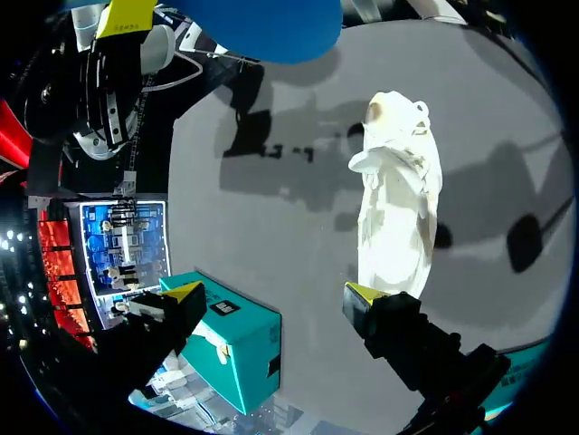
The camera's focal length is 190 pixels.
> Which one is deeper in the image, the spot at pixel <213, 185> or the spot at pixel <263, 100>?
The spot at pixel <213, 185>
